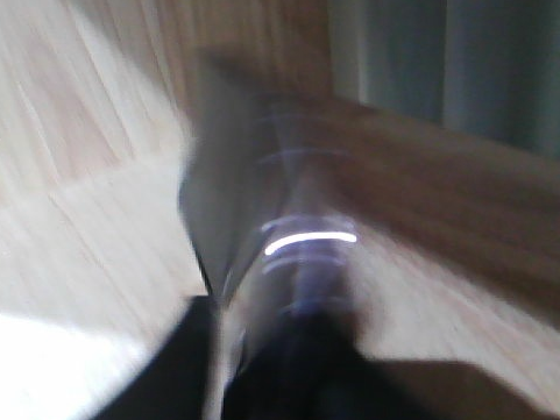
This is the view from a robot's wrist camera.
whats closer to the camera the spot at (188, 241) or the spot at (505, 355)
The spot at (505, 355) is in front.
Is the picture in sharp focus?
No, the picture is very blurry.
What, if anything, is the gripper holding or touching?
It's too blurry to be sure, but a dark, shiny shape is right in front of the camera where the gripper would be.
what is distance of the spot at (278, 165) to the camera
Roughly 18.2 cm from the viewpoint.
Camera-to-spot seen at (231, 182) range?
I'd estimate 22.0 cm.
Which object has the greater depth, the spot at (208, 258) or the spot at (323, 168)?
The spot at (323, 168), by depth.
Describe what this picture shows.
A blurry close-up shows a dark, shiny object with a bright curved highlight in front of pale and brown wood-like surfaces, with a grey-blue area at the upper right.
